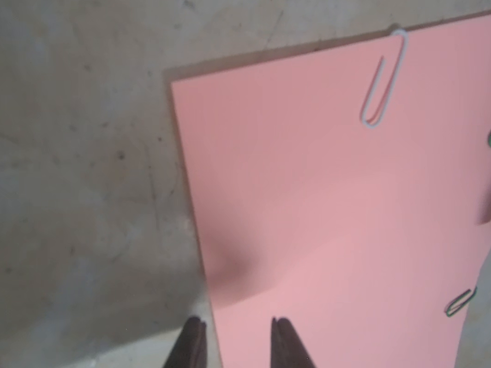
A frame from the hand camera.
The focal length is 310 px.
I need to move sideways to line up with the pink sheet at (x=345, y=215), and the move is 4.1 centimetres right.
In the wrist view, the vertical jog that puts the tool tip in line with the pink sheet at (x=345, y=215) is 2.1 centimetres up.
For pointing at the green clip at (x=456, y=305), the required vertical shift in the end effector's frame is down.
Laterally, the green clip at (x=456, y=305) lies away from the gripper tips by 12.7 centimetres right.
